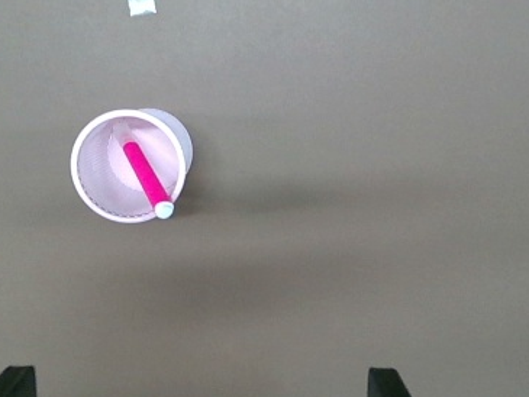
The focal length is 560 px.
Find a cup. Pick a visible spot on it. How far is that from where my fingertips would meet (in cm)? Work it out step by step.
Where the fingertips would meet: at (204, 380), depth ≈ 16.4 cm
Cup: at (83, 163), depth ≈ 45.8 cm
Forward = object depth − fingertip depth = 45.8 − 16.4 = 29.4 cm
Right of the fingertips ≈ -11.7 cm
Down from the fingertips ≈ -6.7 cm
Distance = √(forward² + right² + down²) = √(29.4² + (-11.7)² + (-6.7)²) = 32.3 cm
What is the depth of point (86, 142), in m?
0.452
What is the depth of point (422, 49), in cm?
52.0
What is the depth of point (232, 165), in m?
0.540
